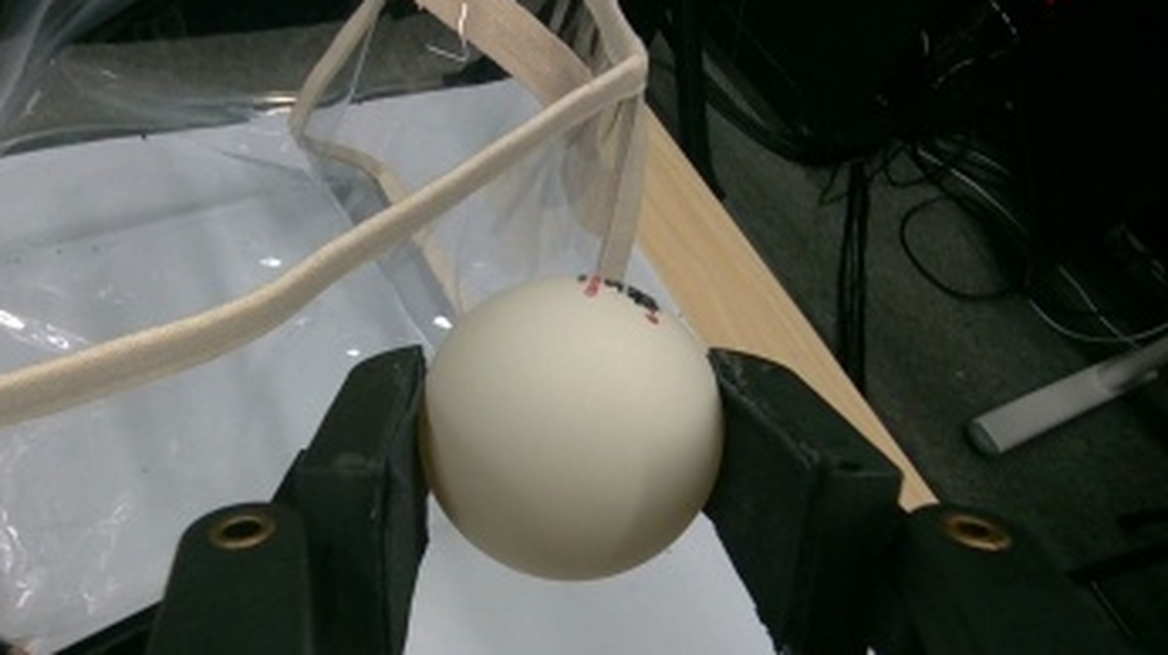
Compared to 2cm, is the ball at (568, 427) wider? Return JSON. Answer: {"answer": true}
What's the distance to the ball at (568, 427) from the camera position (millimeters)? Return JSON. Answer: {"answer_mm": 82}
